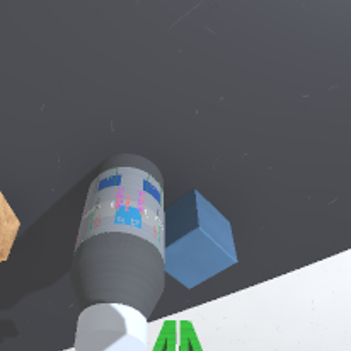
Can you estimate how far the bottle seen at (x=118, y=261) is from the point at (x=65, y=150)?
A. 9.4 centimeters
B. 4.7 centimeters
A
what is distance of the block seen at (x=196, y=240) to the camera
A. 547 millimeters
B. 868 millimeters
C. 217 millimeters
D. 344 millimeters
C
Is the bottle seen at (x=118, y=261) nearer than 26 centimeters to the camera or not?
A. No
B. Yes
B
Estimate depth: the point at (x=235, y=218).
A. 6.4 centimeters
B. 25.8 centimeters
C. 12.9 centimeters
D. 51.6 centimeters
B
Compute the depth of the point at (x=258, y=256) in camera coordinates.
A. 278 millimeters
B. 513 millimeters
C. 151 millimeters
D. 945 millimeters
A
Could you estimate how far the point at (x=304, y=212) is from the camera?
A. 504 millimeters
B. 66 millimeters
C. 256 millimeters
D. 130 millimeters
C
